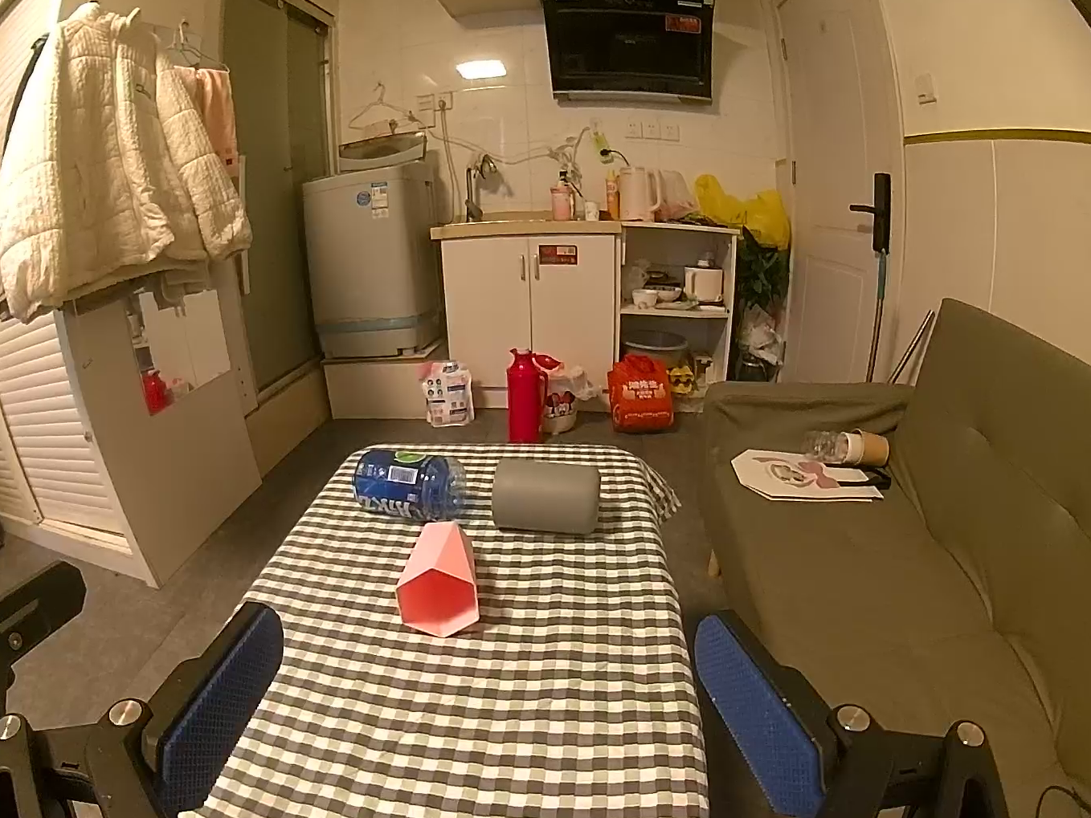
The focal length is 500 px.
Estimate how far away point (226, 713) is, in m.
0.08
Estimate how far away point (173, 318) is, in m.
1.18
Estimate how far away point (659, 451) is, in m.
1.75
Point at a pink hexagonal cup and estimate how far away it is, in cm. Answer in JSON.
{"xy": [436, 594], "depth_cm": 37.2}
